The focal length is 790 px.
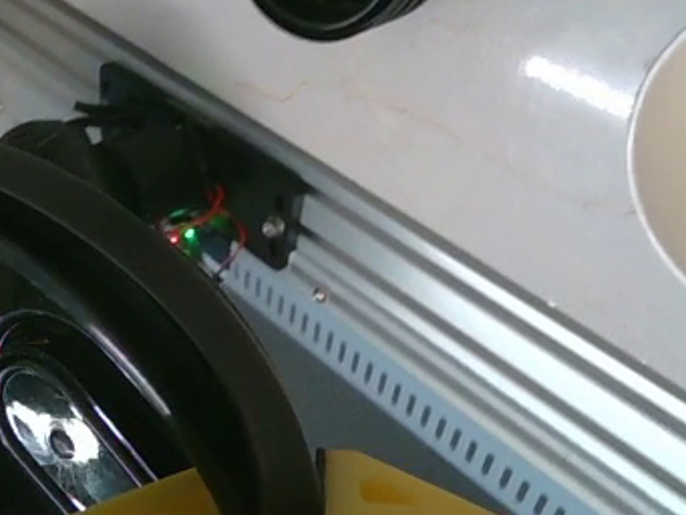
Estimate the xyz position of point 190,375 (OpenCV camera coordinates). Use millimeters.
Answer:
(-14, 10, 70)

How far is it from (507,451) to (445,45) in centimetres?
22.0

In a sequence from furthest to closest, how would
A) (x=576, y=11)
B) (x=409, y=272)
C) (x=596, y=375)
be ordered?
(x=409, y=272)
(x=596, y=375)
(x=576, y=11)

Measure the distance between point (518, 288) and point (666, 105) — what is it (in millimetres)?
195

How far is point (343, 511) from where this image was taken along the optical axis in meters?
0.077

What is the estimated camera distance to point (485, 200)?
0.384 meters

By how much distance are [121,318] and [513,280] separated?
0.338 meters

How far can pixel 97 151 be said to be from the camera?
17.99 inches

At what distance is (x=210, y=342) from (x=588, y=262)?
12.40 inches

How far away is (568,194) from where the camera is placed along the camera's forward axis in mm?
353

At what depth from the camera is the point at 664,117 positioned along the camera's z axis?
209mm

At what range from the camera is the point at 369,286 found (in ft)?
1.527

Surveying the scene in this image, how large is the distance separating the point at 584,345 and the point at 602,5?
0.156 metres

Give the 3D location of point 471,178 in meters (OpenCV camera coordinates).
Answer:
(0.061, -0.038, 0.384)

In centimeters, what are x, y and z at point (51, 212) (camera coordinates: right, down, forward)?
(-2.7, -0.4, 7.0)

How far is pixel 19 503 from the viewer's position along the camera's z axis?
0.120 meters

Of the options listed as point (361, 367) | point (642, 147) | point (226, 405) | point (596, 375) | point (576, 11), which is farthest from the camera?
point (361, 367)

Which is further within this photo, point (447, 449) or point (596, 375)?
point (447, 449)

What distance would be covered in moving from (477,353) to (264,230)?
15.2 centimetres

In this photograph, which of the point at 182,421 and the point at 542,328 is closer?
the point at 182,421

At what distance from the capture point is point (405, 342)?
1.517 feet

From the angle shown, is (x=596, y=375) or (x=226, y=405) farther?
(x=596, y=375)

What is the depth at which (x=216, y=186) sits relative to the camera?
19.97 inches
